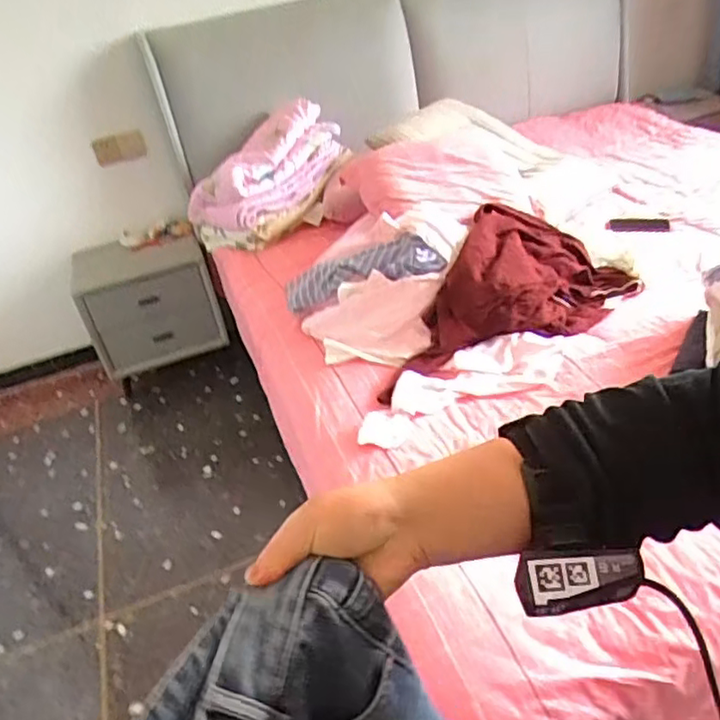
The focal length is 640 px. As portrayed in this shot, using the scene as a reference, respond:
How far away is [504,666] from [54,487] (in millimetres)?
1549

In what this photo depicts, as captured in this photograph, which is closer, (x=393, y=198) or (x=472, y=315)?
(x=472, y=315)

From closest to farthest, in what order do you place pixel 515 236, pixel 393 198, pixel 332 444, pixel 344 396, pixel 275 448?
pixel 332 444, pixel 344 396, pixel 515 236, pixel 393 198, pixel 275 448

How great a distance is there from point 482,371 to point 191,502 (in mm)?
963

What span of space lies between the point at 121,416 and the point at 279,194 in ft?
2.954

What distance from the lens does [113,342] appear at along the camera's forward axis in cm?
207.9

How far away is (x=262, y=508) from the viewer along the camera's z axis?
172.3 cm

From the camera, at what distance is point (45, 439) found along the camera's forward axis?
2048 millimetres

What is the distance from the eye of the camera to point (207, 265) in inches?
79.35

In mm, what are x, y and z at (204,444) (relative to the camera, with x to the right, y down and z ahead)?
(-467, 255, 1916)

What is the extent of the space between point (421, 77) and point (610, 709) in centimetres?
166.9

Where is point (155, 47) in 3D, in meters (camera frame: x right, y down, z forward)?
(-0.581, -0.886, 1.805)

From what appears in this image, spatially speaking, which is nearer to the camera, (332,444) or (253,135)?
(332,444)

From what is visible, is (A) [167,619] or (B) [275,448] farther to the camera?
(B) [275,448]

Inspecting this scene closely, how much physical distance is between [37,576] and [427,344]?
3.876 ft

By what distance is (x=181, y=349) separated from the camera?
83.74 inches

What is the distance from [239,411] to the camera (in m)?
2.020

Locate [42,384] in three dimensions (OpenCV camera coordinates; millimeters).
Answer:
(-1141, 88, 2287)

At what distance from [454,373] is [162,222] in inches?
53.75

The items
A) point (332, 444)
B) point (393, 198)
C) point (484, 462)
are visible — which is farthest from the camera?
point (393, 198)

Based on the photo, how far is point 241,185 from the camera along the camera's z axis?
1.741 metres

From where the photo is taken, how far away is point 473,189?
1573 millimetres

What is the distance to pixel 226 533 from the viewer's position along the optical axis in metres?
1.672
